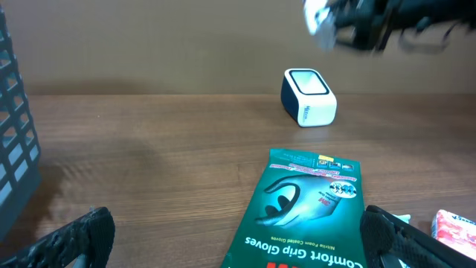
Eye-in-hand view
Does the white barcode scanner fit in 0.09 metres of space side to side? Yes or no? no
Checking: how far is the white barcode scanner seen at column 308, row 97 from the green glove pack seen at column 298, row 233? 0.294 metres
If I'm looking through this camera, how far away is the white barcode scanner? 0.479 metres
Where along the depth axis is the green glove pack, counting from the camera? 0.256 metres
